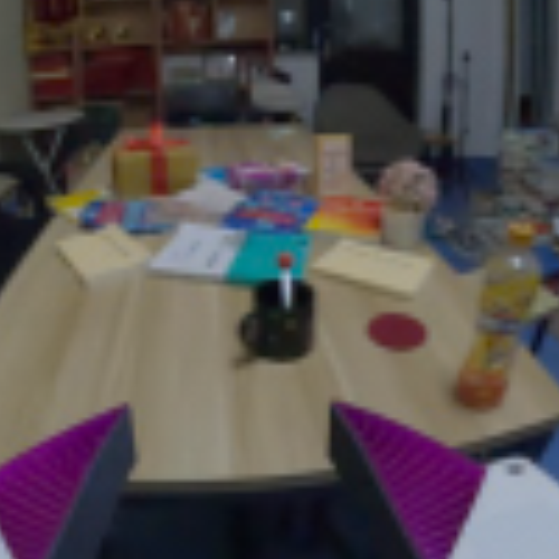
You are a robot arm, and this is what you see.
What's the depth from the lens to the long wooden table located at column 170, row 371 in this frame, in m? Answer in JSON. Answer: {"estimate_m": 0.61}
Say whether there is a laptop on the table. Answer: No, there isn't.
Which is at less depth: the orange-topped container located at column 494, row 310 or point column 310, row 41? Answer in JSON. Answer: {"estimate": "orange-topped container located at column 494, row 310"}
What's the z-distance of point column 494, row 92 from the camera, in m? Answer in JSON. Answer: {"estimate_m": 3.93}
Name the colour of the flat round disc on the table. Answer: Dark red
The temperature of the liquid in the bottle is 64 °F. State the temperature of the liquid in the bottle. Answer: The liquid in the bottle is at 64 °F.
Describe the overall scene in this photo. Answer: A light wooden table holds a dark mug, a bottle of liquid, a ribboned box, a potted flower-like decoration and an assortment of papers and colourful packets. Two purple-faced gripper jaws reach in from the bottom of the view. Shelves and a chair are visible in the blurry background.
